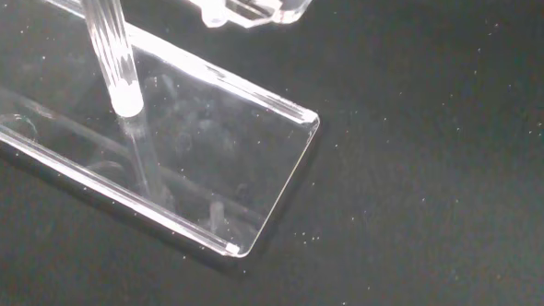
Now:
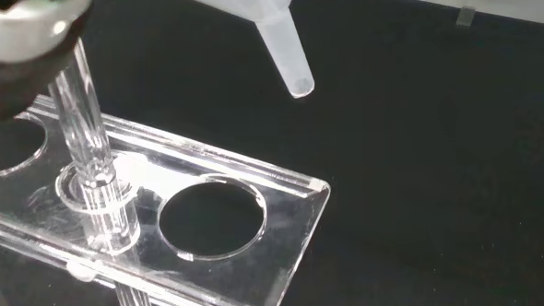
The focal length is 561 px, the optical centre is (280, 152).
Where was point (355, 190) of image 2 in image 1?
out of view
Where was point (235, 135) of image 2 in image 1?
out of view
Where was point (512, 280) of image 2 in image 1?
out of view
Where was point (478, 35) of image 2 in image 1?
out of view
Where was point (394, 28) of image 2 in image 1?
out of view
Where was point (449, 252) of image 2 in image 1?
[491, 31]
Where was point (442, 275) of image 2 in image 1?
[478, 55]
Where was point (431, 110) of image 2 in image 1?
out of view
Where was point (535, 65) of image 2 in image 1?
out of view
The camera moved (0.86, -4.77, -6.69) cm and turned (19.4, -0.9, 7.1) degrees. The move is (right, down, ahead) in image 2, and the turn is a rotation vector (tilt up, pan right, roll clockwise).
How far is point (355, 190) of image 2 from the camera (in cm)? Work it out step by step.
Same point in image 1: out of view, so can't triangulate
Depth by eye ≈ 49.5 cm
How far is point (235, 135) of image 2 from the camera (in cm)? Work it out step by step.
Same point in image 1: out of view, so can't triangulate
Depth by eye ≈ 54.6 cm
